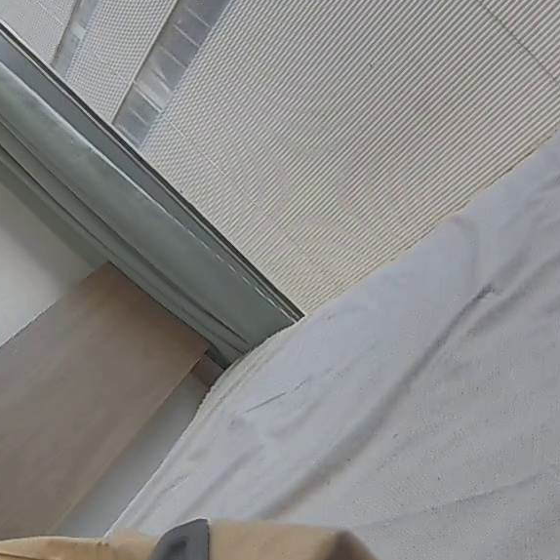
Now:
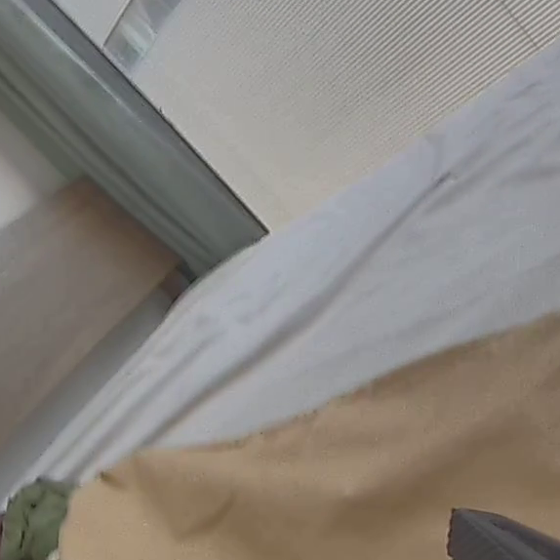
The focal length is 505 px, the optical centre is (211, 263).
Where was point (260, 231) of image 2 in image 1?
[291, 315]
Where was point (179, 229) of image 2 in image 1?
[206, 316]
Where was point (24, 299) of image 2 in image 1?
[54, 398]
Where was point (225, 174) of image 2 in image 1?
[251, 254]
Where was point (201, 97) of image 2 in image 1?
[221, 179]
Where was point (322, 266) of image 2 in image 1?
[359, 380]
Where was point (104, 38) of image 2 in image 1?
[118, 110]
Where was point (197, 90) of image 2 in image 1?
[217, 172]
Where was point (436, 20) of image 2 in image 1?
[458, 89]
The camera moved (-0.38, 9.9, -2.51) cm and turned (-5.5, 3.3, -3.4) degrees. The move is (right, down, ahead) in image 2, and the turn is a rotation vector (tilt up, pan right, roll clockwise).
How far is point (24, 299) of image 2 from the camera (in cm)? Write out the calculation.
Same point in image 1: (54, 398)
Lens distortion: too large to triangulate
Depth by eye ≈ 118.9 cm
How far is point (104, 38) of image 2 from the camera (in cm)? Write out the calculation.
Same point in image 1: (118, 110)
Lens distortion: too large to triangulate
Depth by eye ≈ 139.8 cm
